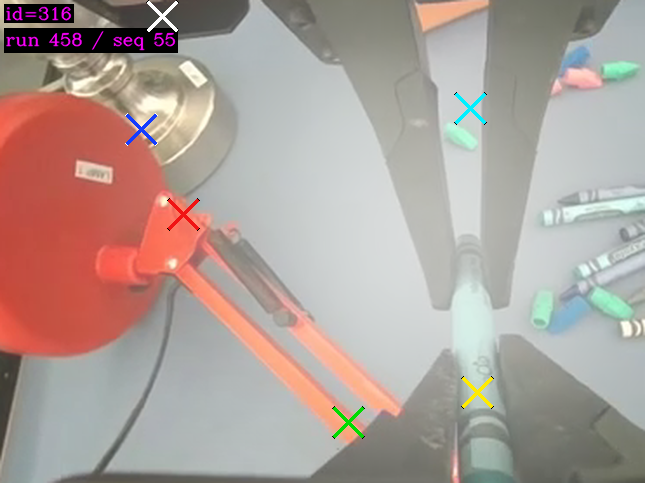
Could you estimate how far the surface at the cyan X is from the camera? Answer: approximately 15.3 in
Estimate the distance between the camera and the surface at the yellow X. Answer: approximately 3.3 in
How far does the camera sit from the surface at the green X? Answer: approximately 10.7 in
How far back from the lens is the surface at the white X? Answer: approximately 6.4 in
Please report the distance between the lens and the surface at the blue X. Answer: approximately 16.5 in
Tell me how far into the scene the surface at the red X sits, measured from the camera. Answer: approximately 13.0 in
